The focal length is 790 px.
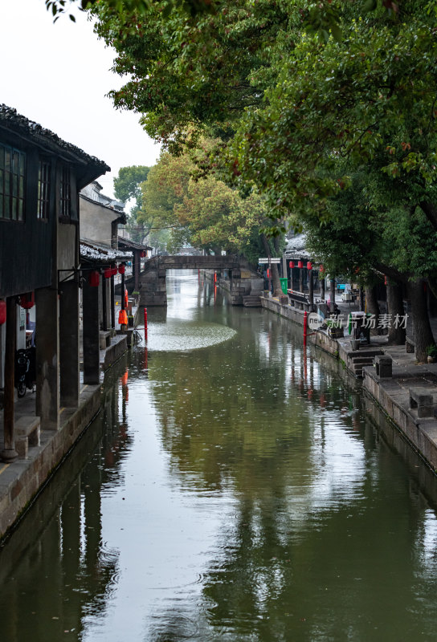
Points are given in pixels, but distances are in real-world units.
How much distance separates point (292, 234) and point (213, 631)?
69.6 meters

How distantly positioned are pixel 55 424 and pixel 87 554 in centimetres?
440

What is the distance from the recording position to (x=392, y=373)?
22.0 m

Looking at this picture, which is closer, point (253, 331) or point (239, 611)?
point (239, 611)

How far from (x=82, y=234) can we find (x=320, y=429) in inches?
864

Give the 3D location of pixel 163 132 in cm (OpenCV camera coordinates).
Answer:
(-152, -520, 2170)

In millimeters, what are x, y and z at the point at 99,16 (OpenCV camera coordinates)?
(-2485, -6350, 16391)

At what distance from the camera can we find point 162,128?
21.4 metres

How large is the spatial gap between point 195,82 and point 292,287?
37.9 metres

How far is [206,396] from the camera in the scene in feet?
76.2

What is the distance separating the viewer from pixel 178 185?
208ft

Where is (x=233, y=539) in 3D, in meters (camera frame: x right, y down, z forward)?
(0.22, 3.23, 11.59)

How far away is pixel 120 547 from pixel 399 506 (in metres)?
4.84

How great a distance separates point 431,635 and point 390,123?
7454 mm

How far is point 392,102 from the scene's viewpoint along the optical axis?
11.6 metres

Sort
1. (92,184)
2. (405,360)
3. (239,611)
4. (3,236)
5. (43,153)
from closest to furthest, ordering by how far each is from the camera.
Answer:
(239,611) → (3,236) → (43,153) → (405,360) → (92,184)

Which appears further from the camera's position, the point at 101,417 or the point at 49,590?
the point at 101,417

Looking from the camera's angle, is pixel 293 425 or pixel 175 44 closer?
pixel 175 44

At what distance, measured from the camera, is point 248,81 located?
67.7ft

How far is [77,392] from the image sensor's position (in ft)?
57.0

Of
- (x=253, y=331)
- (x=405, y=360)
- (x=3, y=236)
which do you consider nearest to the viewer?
(x=3, y=236)

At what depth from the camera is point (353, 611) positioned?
919 cm

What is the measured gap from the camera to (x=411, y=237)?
790 inches
